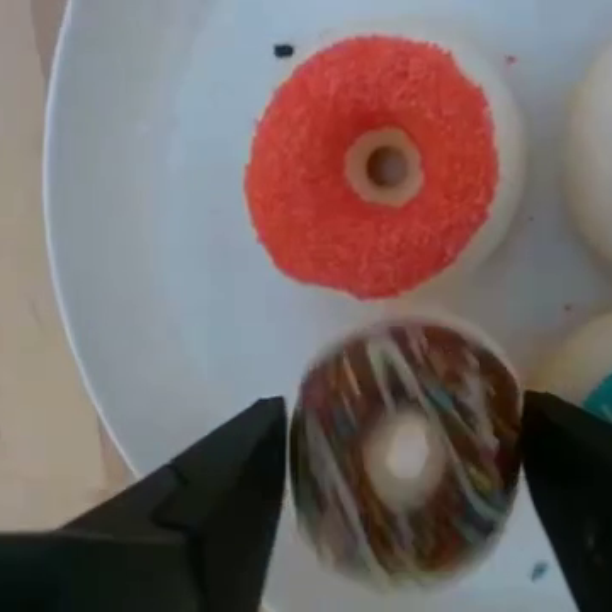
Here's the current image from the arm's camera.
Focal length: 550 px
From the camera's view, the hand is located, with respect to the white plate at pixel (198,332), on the right.
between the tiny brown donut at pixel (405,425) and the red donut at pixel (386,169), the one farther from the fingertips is the red donut.
